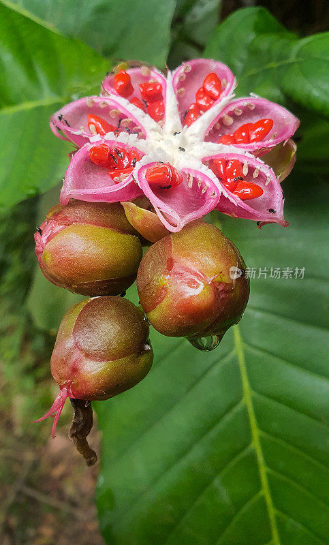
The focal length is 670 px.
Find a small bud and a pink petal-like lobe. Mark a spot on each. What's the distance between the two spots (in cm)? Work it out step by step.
Small bud: pixel (193, 283), depth ~ 11.9 cm
Pink petal-like lobe: pixel (96, 107), depth ~ 14.8 cm
Difference in the image plane ~ 4.3 cm
Depth difference = 14.8 - 11.9 = 2.9 cm
Total distance = sqrt(difference in the image plane**2 + depth difference**2) = sqrt(4.3**2 + 2.9**2) = 5.2 cm
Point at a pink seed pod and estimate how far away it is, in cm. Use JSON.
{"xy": [99, 351], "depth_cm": 12.7}
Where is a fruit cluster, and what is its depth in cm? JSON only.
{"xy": [157, 209], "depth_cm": 12.5}
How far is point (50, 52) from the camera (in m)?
0.17
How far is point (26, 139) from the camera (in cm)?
15.9
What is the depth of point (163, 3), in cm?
18.3
